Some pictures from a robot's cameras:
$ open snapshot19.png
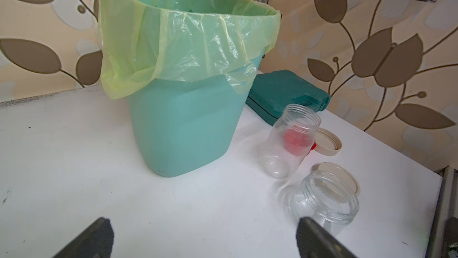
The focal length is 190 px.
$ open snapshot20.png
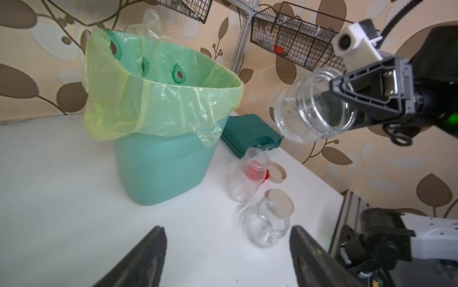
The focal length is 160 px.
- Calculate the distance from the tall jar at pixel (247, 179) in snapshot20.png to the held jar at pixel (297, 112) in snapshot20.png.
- ~21.9 centimetres
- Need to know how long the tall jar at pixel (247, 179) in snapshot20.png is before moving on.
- Roughly 14.4 centimetres at its longest.
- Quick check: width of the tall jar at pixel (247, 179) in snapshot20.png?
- Approximately 7.1 centimetres.
